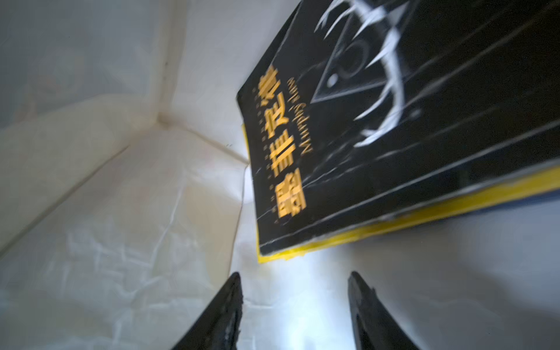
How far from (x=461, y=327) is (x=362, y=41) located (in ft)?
0.442

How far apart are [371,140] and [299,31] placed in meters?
0.100

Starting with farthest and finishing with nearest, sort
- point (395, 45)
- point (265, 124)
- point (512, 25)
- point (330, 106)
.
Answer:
point (265, 124)
point (330, 106)
point (395, 45)
point (512, 25)

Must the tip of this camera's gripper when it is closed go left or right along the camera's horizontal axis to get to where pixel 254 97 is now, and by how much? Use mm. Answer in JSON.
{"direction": "left", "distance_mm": 32}

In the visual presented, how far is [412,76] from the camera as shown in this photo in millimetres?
83

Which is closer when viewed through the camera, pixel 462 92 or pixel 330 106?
pixel 462 92

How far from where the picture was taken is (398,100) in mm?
87

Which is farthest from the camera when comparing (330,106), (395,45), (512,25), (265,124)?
(265,124)

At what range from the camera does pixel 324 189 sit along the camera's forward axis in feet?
0.376

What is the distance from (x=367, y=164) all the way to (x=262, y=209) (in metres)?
0.093

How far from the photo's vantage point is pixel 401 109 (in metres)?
0.086

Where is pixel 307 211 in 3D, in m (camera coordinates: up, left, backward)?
(-0.023, -0.012, -0.122)

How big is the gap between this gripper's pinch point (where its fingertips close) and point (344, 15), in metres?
0.139

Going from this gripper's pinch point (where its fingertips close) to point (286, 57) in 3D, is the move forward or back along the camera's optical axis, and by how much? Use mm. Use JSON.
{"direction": "forward", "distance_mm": 57}

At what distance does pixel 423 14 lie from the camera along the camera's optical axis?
8.2 centimetres

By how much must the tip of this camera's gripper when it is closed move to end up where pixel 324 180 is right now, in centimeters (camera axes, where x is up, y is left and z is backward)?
(4.5, -2.0, -2.0)

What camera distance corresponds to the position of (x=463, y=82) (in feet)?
0.230

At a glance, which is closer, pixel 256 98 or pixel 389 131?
pixel 389 131

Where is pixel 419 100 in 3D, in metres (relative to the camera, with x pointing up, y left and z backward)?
(0.027, -0.053, -0.081)

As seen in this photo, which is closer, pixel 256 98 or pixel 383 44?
pixel 383 44

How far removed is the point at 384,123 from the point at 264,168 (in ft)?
0.319

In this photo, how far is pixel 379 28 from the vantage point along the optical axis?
0.316 feet

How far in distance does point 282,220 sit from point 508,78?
122 mm

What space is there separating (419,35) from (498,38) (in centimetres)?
2.6

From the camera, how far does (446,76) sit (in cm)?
7.4

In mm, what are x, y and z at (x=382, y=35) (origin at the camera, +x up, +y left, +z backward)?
(61, -45, -95)

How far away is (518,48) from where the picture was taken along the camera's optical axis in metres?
0.060
